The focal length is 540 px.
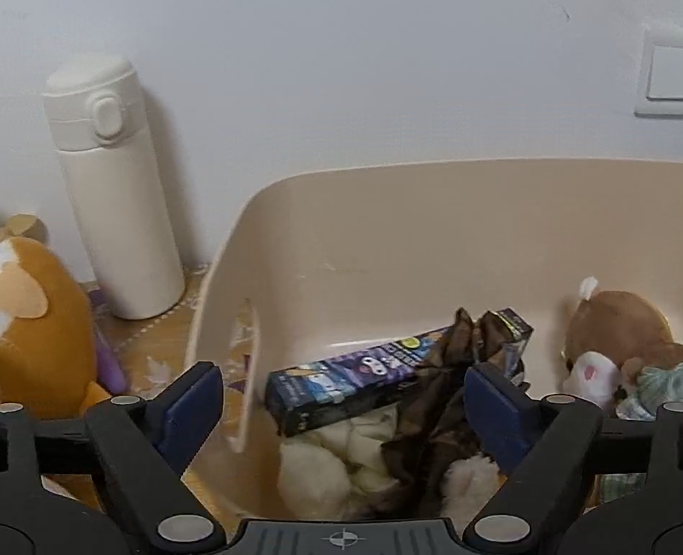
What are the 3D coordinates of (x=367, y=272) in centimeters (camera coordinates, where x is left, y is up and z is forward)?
(-1.5, 0.3, 31.6)

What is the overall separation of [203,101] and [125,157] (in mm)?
82

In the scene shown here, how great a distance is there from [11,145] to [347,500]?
1.114 feet

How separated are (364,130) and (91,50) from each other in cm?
21.1

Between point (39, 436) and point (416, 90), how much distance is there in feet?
1.20

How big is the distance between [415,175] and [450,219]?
0.04 m

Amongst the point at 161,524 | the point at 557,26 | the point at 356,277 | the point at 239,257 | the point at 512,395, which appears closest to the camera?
the point at 161,524

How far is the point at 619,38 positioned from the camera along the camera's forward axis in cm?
39.1

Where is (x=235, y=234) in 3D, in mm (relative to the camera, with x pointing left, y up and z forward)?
(48, 19, 240)

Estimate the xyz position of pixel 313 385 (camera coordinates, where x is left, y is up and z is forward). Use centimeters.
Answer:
(1.3, -5.0, 24.5)

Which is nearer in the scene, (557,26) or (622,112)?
(557,26)

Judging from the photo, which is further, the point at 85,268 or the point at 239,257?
the point at 85,268

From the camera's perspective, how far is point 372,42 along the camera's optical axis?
0.36 m

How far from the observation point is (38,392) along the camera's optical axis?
0.24 metres

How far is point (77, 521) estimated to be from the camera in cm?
6.0

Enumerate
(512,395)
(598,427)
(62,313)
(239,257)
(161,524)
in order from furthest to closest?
1. (62,313)
2. (239,257)
3. (512,395)
4. (598,427)
5. (161,524)

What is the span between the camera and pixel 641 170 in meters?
0.28

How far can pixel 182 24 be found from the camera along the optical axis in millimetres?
325

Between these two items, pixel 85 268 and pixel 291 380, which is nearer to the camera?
pixel 291 380

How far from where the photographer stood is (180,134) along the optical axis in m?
0.37

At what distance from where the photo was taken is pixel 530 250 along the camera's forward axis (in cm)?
31.3

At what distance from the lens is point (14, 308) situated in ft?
0.78

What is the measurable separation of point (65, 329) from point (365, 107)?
261 millimetres
